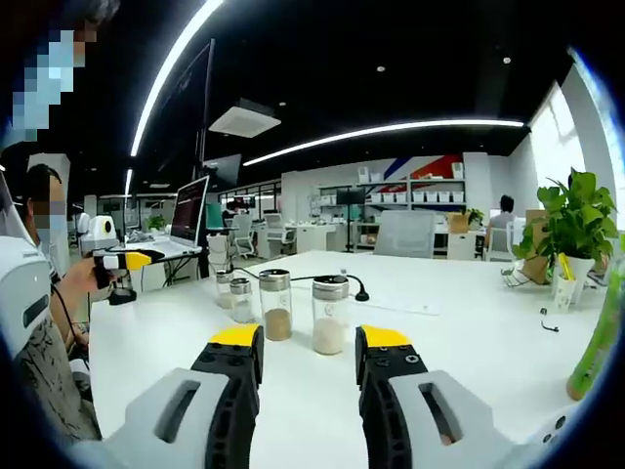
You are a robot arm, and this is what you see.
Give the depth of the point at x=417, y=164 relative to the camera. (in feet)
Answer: 14.4 ft
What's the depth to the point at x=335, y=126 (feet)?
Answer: 12.1 ft
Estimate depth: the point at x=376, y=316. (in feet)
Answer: 1.4 ft
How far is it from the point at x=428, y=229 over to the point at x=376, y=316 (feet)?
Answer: 3.6 ft
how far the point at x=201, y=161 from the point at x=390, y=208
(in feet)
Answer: 15.7 ft
